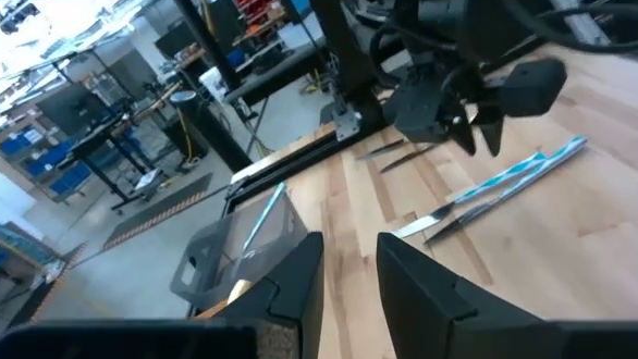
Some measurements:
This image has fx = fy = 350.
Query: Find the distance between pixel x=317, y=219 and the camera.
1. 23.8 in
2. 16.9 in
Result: 1.
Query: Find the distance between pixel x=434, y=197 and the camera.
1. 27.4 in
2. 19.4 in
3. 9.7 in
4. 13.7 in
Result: 2.
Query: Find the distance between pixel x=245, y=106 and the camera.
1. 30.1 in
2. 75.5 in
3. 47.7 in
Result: 3.
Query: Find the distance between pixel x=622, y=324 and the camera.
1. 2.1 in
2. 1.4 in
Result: 2.
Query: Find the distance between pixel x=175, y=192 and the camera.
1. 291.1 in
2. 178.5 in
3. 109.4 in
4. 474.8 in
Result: 2.
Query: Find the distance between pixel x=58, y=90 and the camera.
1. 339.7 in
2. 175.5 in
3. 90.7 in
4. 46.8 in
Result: 2.
